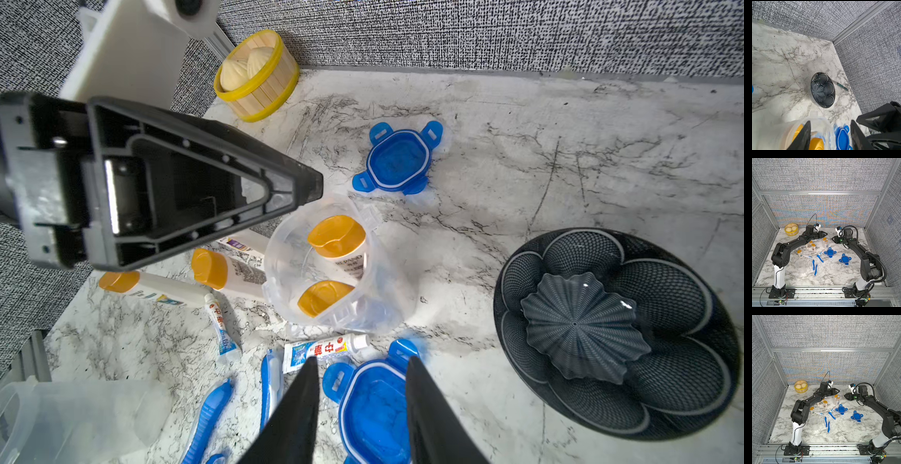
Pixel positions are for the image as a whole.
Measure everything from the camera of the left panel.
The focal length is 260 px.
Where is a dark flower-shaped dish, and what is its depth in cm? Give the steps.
Location: (611, 329)
Opposite edges: (552, 363), (614, 293)
Apparent span = √((614 − 552)² + (363 − 293)²) = 94 px
Real span ≈ 6.7 cm
Distance from the camera = focal length × real span / apparent span = 260 × 6.7 / 94 = 18.5 cm
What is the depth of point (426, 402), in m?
0.071
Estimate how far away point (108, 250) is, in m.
0.108
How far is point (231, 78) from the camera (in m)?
0.510
